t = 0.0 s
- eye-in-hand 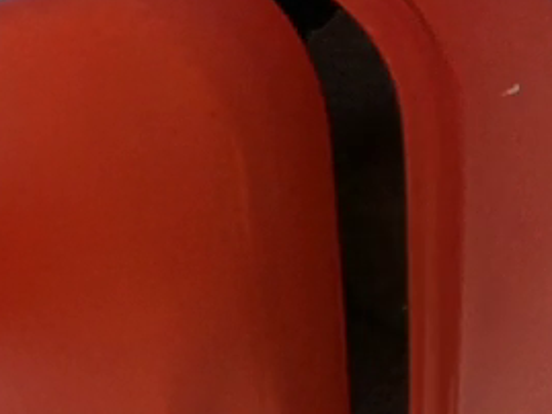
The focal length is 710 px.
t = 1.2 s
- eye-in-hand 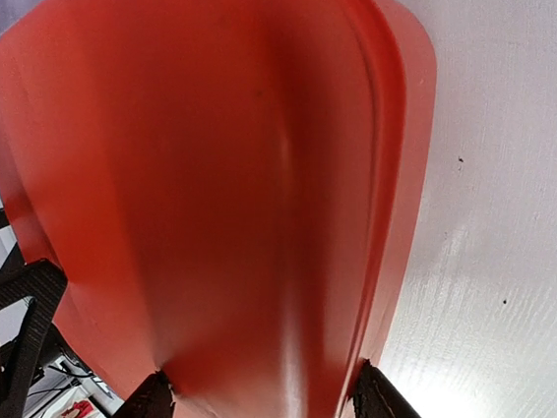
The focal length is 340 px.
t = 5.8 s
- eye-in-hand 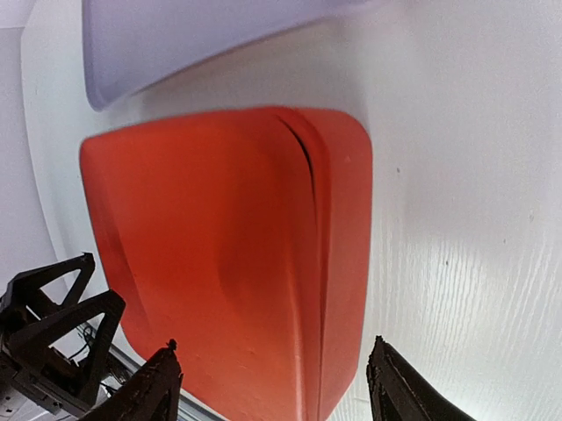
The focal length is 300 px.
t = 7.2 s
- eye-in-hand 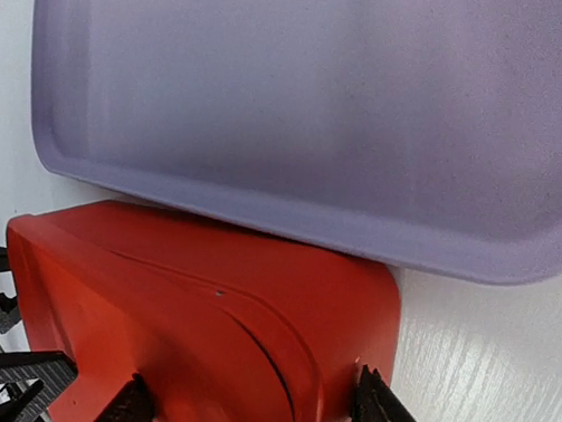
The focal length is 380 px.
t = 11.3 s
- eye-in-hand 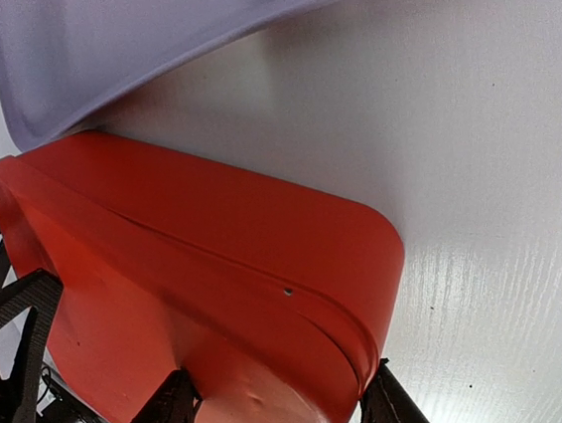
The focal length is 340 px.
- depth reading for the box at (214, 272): 8.2 cm
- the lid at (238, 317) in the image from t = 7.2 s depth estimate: 7.8 cm
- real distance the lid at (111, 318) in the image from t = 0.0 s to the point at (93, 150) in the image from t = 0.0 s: 2.8 cm
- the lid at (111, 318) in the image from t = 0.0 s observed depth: 11.4 cm
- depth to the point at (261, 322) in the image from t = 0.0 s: 8.9 cm
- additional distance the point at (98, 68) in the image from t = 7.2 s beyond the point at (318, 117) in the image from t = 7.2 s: 6.4 cm
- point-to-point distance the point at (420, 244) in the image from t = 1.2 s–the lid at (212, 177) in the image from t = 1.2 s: 6.7 cm
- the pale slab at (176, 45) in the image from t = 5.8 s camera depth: 17.9 cm
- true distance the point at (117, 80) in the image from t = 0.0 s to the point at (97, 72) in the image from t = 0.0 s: 0.6 cm
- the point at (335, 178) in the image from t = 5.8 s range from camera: 10.1 cm
